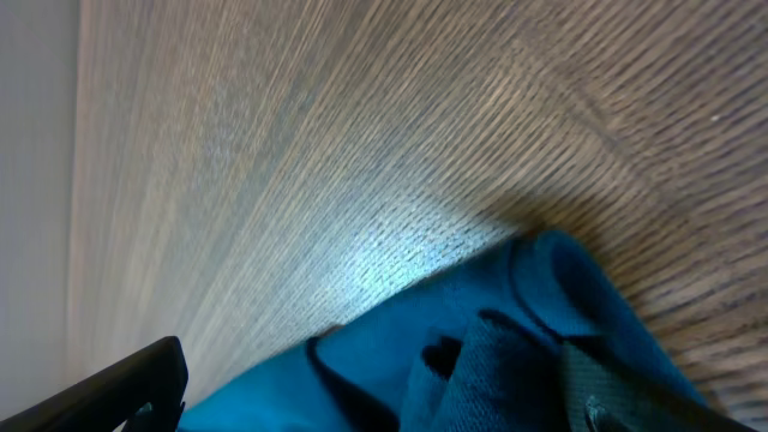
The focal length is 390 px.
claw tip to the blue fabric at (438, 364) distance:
3 cm
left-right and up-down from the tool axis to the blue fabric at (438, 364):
right: 2 cm / down: 2 cm
